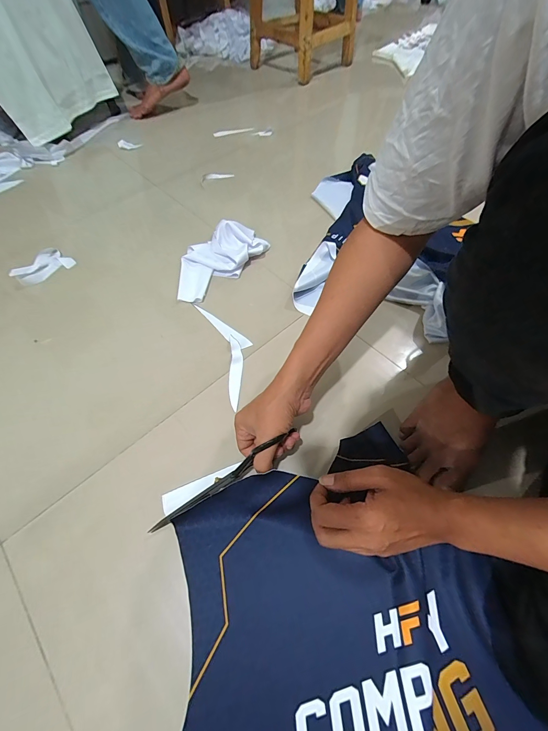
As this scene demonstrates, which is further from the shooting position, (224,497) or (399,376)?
(399,376)

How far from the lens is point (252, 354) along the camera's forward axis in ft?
1.82

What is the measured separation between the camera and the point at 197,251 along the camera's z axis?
67.2 centimetres

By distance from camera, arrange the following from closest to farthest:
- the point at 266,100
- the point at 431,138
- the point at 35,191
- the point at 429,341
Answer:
1. the point at 431,138
2. the point at 429,341
3. the point at 35,191
4. the point at 266,100

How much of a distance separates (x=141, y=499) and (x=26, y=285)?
51.3cm

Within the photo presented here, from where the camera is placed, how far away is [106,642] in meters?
0.36

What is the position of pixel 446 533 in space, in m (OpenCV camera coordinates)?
(0.175, 0.170, 0.318)

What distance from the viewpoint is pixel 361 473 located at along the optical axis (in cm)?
35.5

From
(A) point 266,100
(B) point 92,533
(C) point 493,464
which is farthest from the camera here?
(A) point 266,100

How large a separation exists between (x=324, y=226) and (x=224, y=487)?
1666mm

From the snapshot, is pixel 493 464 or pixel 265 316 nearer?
pixel 493 464

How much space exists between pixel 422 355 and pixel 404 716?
1.504 ft

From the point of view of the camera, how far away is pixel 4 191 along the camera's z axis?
787 millimetres

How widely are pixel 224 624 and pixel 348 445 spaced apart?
26.4 cm

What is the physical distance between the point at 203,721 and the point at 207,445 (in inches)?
11.33

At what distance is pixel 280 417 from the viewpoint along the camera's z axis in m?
0.39

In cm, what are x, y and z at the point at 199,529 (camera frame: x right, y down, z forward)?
(-9.7, 21.3, 40.8)

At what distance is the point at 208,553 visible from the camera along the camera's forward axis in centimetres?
39.9

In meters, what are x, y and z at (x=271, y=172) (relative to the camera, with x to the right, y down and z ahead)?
(-0.010, -0.766, 1.211)

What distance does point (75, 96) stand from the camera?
0.86 m

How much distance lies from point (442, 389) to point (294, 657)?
39.4 centimetres

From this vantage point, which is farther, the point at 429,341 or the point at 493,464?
the point at 429,341

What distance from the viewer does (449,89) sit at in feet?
0.76
